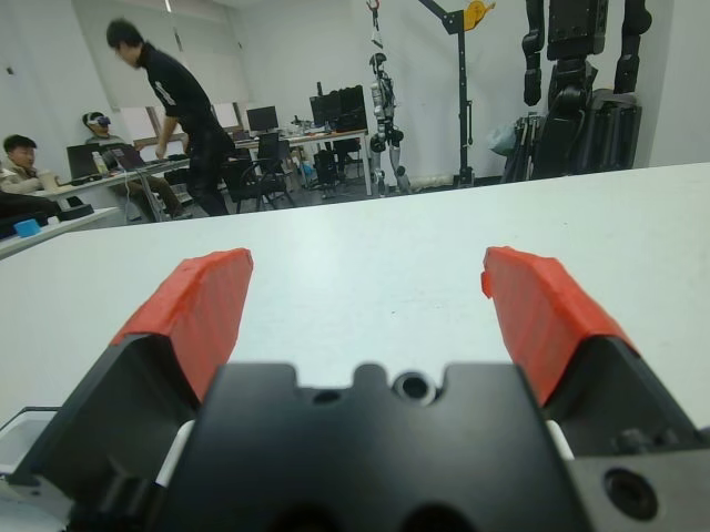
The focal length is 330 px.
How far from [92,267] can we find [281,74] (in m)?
4.116

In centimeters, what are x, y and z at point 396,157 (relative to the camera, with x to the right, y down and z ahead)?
(25.2, -106.9, 274.0)

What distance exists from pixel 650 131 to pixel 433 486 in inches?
88.74

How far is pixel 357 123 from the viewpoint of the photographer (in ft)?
9.549

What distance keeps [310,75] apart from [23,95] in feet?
8.332

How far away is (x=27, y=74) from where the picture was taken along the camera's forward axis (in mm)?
2371

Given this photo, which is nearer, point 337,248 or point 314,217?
point 337,248

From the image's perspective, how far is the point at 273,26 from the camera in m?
3.609

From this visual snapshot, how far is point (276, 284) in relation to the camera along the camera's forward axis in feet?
1.190

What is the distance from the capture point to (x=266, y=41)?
3705 millimetres

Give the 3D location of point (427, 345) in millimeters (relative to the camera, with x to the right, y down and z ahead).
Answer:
(43, 41, 231)

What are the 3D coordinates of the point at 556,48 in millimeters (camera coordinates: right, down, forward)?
(785, -986, 1347)

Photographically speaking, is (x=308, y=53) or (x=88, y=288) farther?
(x=308, y=53)

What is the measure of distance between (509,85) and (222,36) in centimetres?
341.3

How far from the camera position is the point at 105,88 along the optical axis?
9.692 ft

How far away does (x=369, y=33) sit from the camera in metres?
2.567

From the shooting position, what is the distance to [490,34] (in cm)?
250.3

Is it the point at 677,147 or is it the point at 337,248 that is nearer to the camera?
the point at 337,248

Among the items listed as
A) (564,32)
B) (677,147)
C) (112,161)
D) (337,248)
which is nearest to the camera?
(337,248)

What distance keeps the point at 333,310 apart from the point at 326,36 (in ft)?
13.650

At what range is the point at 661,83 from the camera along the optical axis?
4.841ft

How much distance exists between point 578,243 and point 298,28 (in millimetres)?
4292

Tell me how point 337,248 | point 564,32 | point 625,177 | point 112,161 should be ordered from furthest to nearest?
point 112,161 → point 564,32 → point 625,177 → point 337,248
